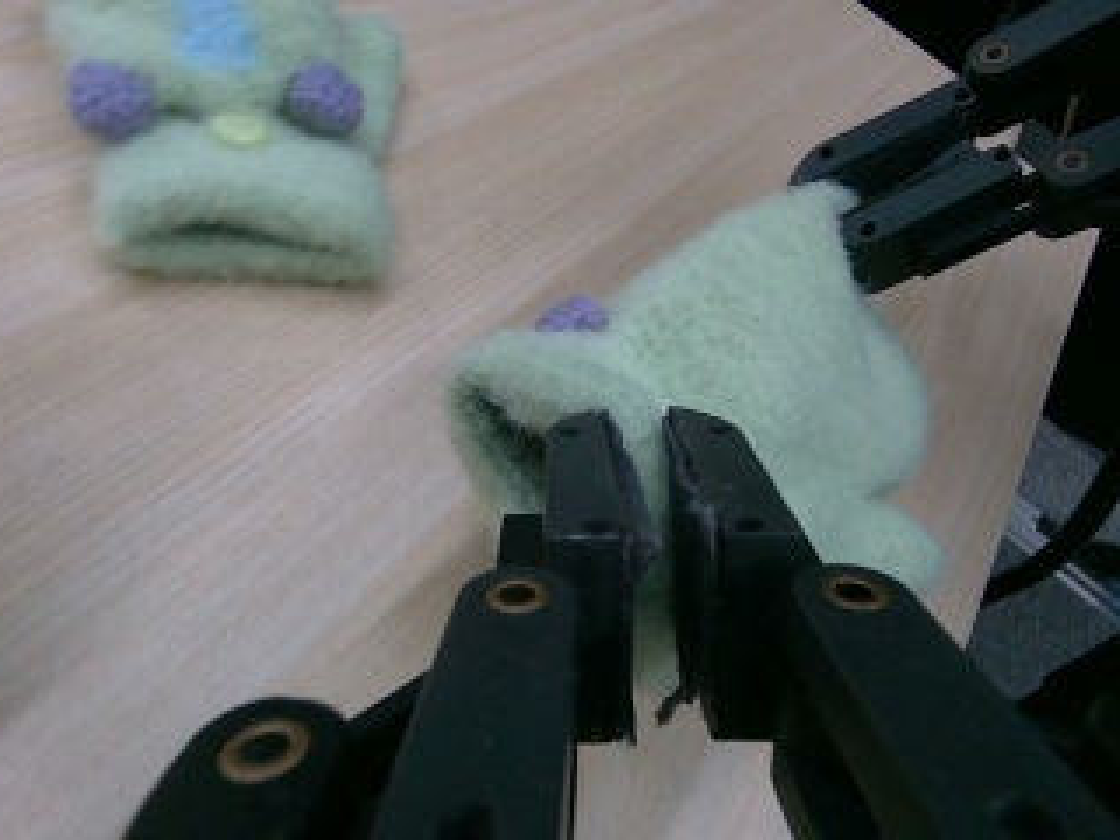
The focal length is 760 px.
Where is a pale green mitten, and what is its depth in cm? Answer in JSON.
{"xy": [236, 92], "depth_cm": 16.6}
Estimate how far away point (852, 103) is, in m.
0.318
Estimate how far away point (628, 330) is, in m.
0.122
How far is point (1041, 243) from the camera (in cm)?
31.1
